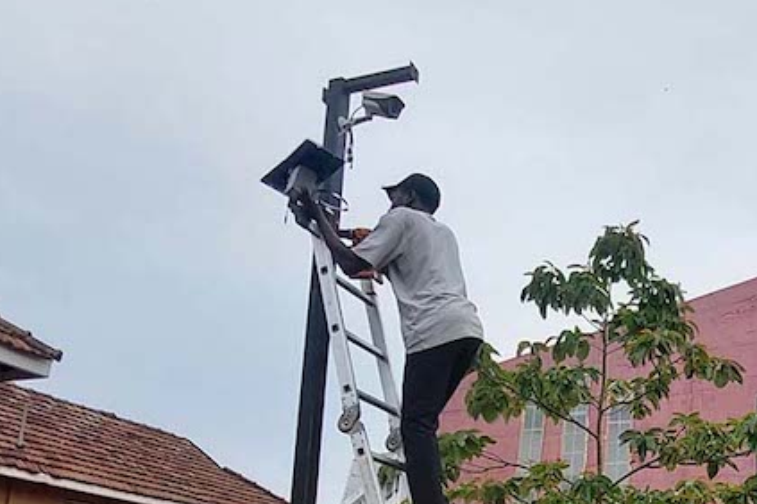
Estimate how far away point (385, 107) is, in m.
4.512
